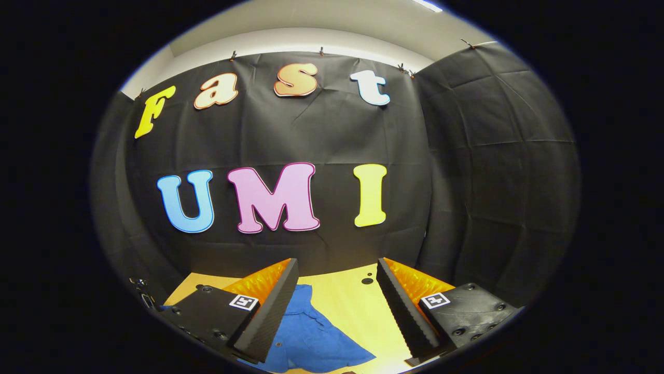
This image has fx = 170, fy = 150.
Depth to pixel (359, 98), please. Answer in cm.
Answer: About 70.2 cm.
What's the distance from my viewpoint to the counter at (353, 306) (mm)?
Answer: About 482 mm.
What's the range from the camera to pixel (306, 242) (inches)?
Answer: About 27.3 in.
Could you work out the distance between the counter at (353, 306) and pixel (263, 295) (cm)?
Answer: About 59.4 cm.
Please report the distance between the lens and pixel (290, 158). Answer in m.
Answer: About 0.627 m.
